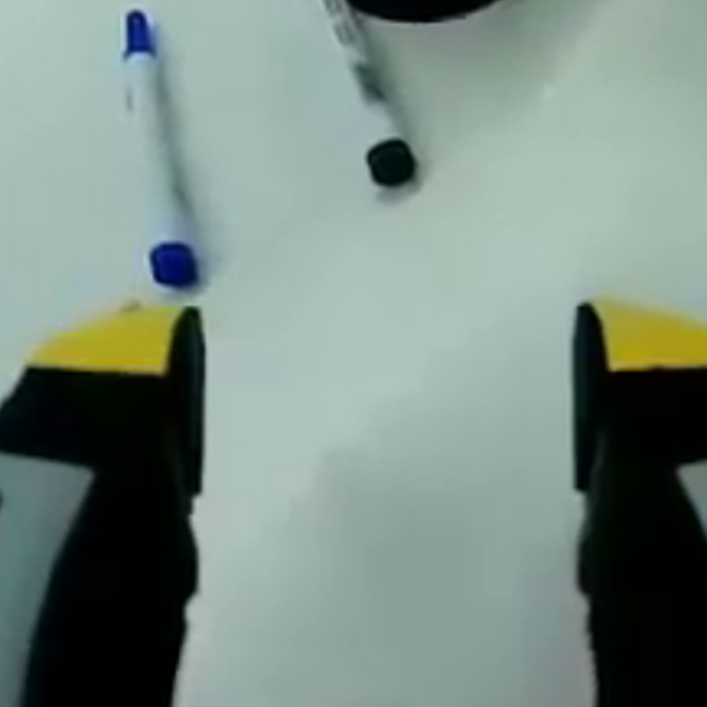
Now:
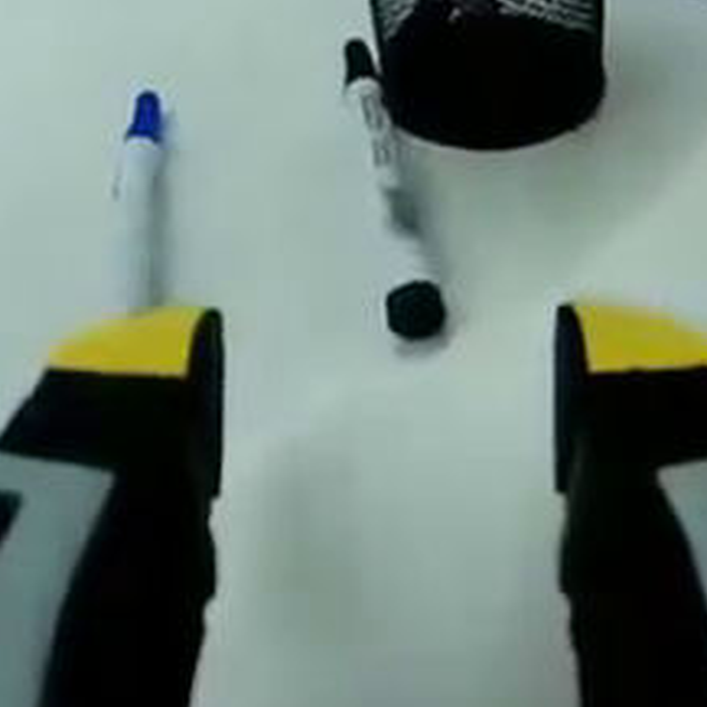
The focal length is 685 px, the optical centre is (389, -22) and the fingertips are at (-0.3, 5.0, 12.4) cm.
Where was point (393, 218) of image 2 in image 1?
[363, 90]
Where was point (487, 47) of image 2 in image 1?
out of view
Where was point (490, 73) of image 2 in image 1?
out of view
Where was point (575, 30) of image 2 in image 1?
out of view
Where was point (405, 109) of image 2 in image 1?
out of view
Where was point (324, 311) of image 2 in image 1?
[314, 174]
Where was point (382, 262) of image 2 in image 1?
[359, 126]
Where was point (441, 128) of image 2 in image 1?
[392, 6]
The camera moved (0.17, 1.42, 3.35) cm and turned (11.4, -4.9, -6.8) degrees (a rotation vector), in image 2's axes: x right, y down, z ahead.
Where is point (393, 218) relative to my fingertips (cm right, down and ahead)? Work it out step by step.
Same point in image 1: (363, 90)
Lens distortion: too large to triangulate
Depth by eye ≈ 17.1 cm
Right of the camera ≈ 0.1 cm
Down from the camera ≈ 6.3 cm
From the fingertips = (right, down, depth) − fingertips = (0.1, 6.3, 17.1) − (-0.3, 5.0, 12.4) = (0.4, 1.3, 4.7) cm
Would closing now pinch that exact spot? no
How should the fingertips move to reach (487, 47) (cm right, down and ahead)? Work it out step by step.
Same point in image 1: out of view, so can't triangulate
Depth by eye ≈ 19.5 cm
Right of the camera = (x − centre x) × depth / focal length = (487 − 389) × 19.5 / 685 = 2.8 cm
Down from the camera = (y − centre y) × depth / focal length = (47 − (-22)) × 19.5 / 685 = 2.0 cm
From the fingertips = (right, down, depth) − fingertips = (2.8, 2.0, 19.5) − (-0.3, 5.0, 12.4) = (3.1, -3.0, 7.1) cm
Would closing now pinch that exact spot? no
